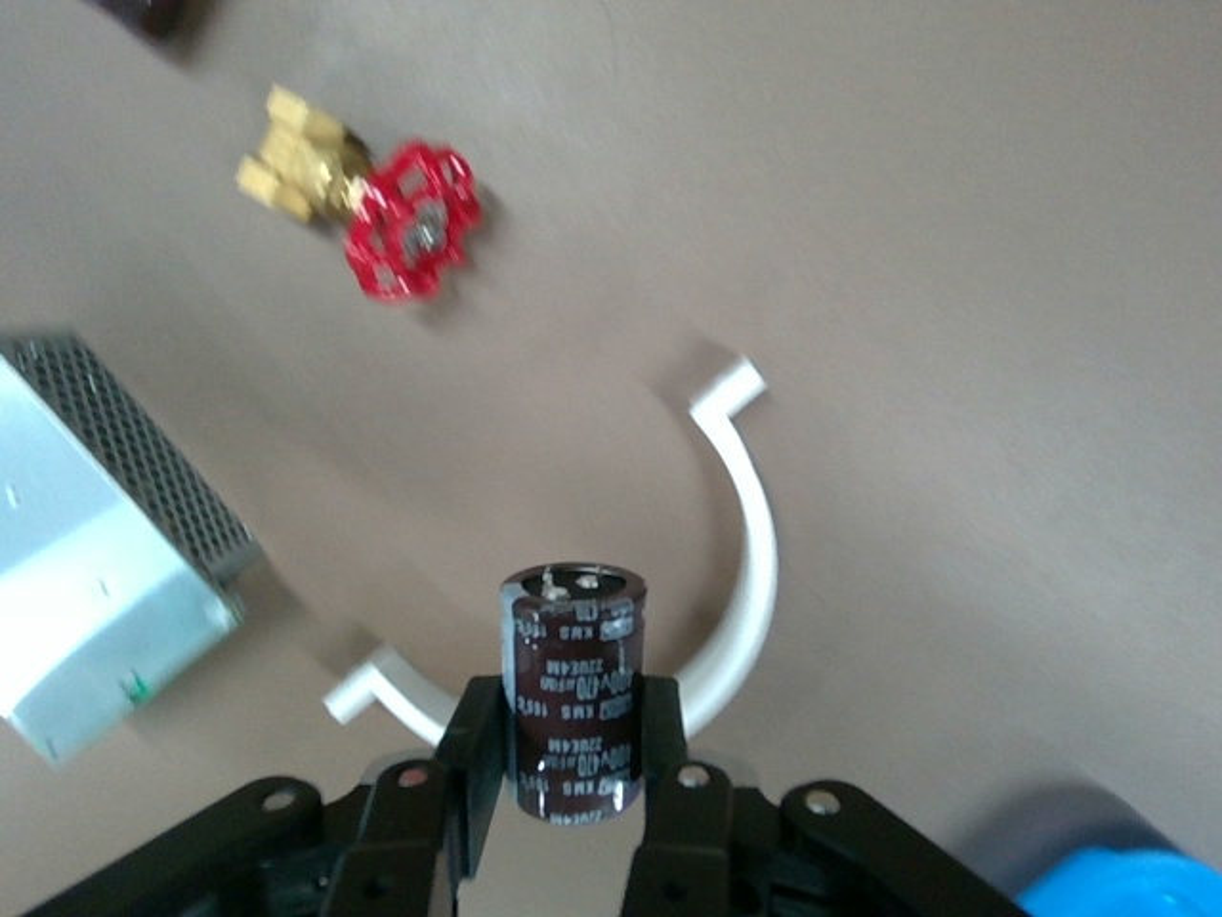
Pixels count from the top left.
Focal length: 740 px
In the real world, the longest dimension of the dark electrolytic capacitor @ [568, 681] is about 0.053 metres.
The grey metal box @ [94, 553] has a depth from the camera of 0.250 metres.
For the dark electrolytic capacitor @ [568, 681], the width is 0.027 metres.
In the real scene, the red valve @ [403, 216] and the dark electrolytic capacitor @ [568, 681] are separated by 0.145 metres, point to point.
